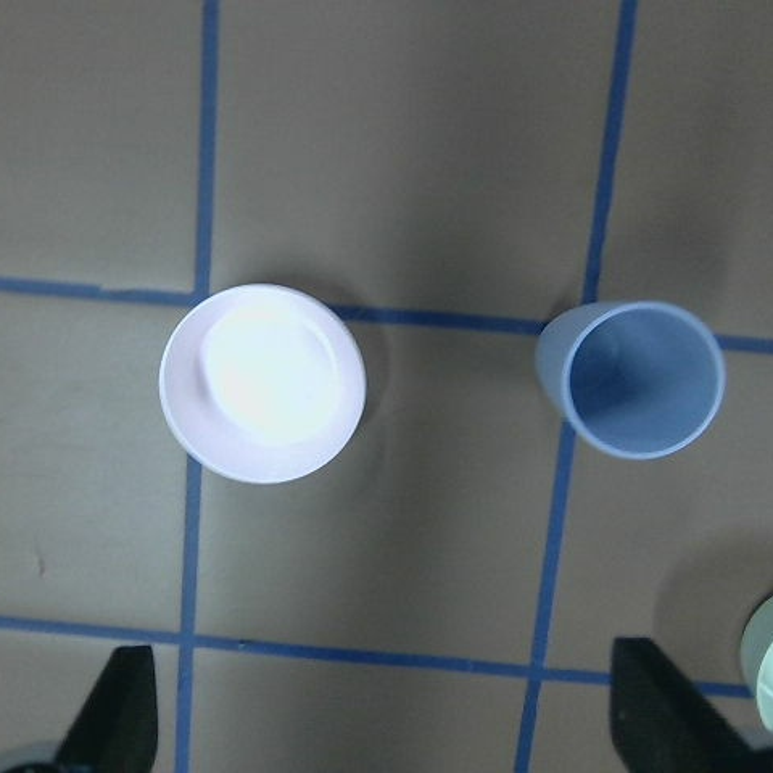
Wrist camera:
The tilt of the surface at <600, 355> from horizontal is 2°.
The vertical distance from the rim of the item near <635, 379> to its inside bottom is 0.09 meters.
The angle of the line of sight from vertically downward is 13°.
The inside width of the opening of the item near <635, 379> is 0.08 meters.
